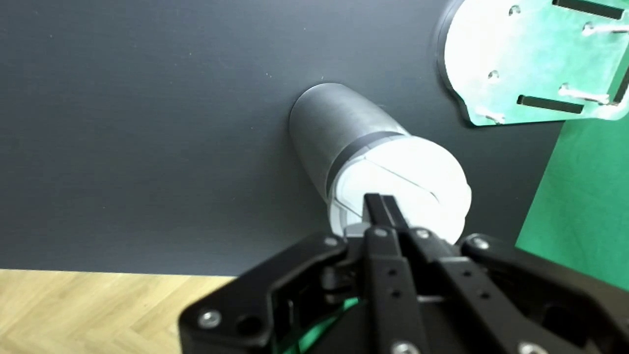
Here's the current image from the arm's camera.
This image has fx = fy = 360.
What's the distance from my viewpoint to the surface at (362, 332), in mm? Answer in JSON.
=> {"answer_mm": 84}
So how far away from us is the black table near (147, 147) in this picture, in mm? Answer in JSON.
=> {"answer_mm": 412}
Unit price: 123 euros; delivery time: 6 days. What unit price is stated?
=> The stated unit price is 123 euros.
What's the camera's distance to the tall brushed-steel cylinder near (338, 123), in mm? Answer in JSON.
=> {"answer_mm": 279}
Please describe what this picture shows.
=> A black robotic gripper is positioned over a dark tabletop on which stands a grey cylindrical container with a white top, with a metal plate and a green surface at the right and a wood-patterned floor at the lower left.
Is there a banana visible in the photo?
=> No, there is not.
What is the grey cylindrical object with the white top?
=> A lidded cylindrical container
